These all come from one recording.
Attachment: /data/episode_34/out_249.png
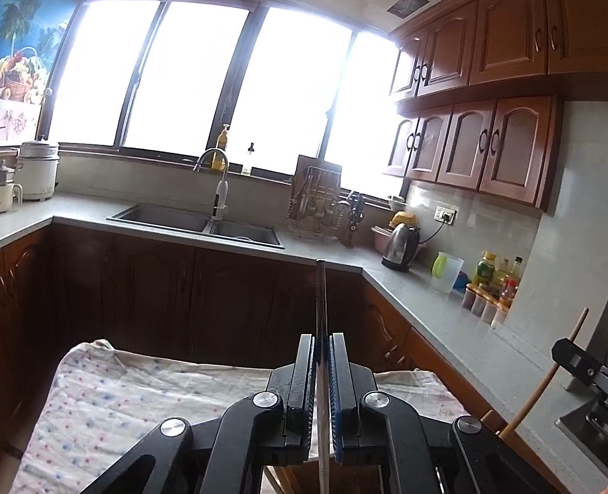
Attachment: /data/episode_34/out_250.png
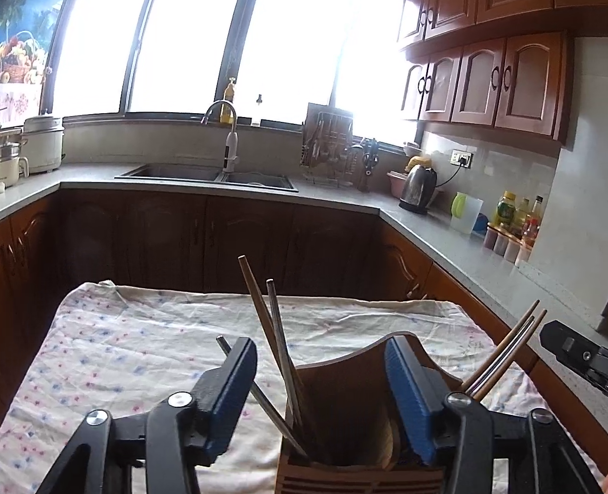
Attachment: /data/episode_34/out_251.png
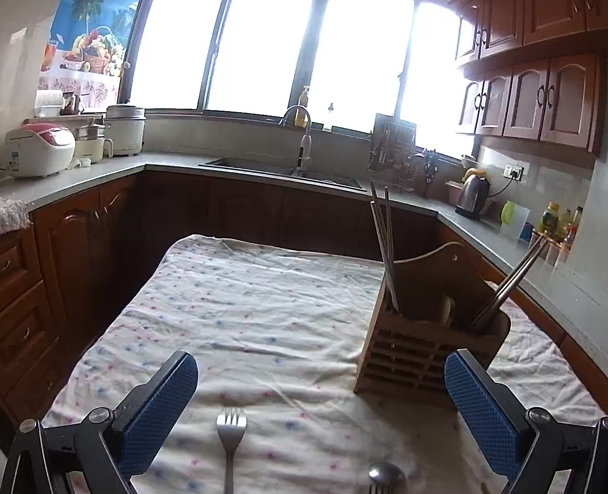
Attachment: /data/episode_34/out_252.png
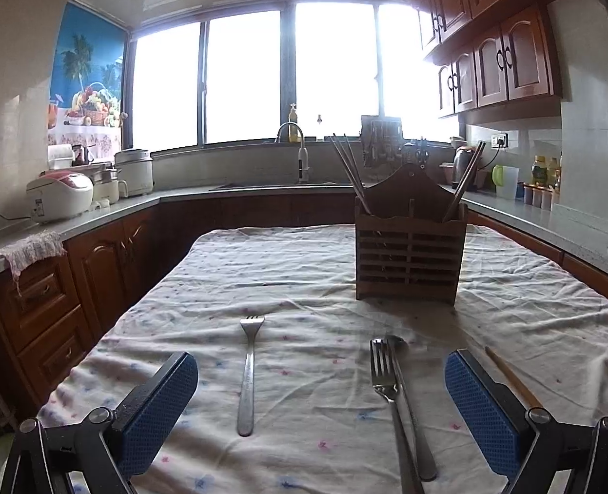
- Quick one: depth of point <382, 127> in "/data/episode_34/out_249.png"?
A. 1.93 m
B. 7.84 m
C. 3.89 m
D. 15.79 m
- A
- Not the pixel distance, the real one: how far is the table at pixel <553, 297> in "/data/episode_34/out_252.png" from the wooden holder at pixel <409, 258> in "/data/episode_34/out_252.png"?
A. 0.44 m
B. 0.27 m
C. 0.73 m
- B
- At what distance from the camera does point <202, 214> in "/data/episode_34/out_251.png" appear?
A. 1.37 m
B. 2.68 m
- A
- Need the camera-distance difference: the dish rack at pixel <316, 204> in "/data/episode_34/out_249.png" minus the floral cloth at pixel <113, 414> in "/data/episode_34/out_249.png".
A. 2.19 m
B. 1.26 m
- B
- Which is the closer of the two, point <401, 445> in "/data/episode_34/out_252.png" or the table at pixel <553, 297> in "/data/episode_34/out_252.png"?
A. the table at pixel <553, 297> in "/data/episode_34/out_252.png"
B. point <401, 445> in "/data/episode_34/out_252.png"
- B
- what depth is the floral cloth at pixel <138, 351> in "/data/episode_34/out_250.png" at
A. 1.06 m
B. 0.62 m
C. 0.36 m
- C
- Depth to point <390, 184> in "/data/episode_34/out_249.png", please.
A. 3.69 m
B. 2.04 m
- B
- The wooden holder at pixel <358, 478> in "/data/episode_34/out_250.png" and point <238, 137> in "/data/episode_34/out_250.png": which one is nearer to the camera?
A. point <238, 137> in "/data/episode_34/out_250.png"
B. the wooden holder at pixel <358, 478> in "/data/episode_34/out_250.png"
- B
